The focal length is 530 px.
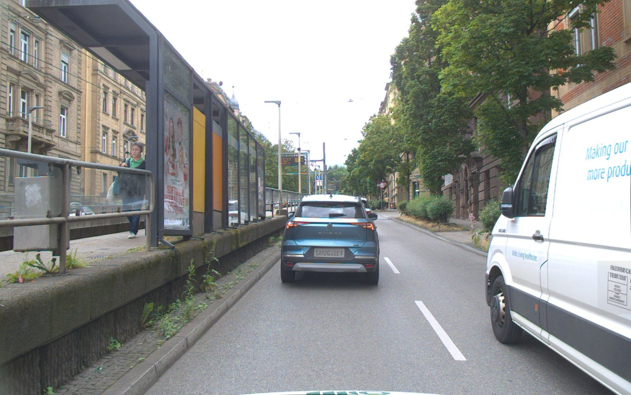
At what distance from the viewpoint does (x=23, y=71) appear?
3522 centimetres

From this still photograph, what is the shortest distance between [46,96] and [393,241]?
3026cm

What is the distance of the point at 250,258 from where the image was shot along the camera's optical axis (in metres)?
11.6

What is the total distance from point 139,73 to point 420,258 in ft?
27.0

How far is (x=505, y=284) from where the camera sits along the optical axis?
19.8ft

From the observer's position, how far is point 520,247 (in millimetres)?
5412

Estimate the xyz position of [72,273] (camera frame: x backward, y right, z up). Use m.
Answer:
(-4.19, -1.96, -0.60)

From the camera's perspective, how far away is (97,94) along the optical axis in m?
45.8

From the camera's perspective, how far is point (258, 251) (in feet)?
42.3

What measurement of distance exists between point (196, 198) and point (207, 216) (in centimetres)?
76

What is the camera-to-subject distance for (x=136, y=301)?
17.3 ft

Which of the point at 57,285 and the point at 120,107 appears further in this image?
the point at 120,107

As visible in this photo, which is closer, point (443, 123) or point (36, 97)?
point (443, 123)

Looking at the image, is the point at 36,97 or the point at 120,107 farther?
the point at 120,107

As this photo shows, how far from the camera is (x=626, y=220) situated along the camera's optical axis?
3422mm

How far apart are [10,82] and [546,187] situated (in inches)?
1448

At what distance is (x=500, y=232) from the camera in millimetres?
6162

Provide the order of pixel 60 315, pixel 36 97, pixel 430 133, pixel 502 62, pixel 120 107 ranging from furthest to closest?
1. pixel 120 107
2. pixel 36 97
3. pixel 430 133
4. pixel 502 62
5. pixel 60 315

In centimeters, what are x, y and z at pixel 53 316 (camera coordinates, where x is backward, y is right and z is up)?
(-357, -180, -78)

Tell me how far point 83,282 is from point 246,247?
7.22 meters

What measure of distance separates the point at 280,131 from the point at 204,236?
39.4 ft

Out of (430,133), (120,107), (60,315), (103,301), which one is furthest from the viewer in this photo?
(120,107)

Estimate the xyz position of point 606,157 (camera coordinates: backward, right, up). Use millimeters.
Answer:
(-3785, 2041, 247)
